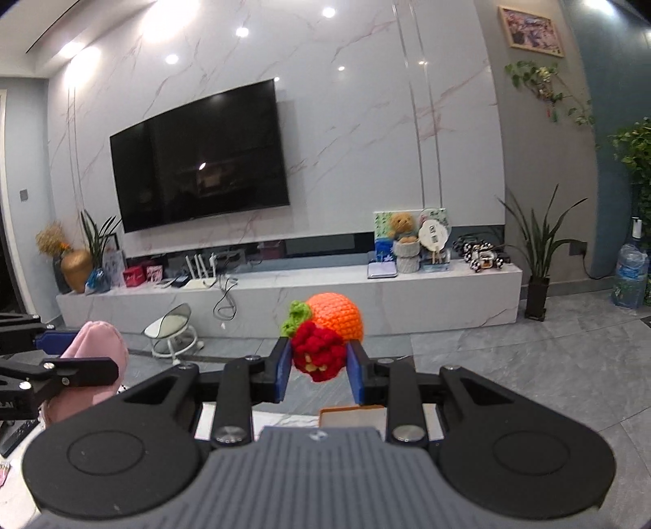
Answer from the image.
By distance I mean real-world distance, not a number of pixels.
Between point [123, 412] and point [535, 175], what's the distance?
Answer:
1.92 meters
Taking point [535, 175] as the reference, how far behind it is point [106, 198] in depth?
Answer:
0.46 meters
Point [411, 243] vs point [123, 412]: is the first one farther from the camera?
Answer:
yes
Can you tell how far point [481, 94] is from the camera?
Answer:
1.26 meters
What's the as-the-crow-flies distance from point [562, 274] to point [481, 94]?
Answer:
1.22 meters
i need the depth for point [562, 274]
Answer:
1.51 meters
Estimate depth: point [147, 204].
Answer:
1.66 meters
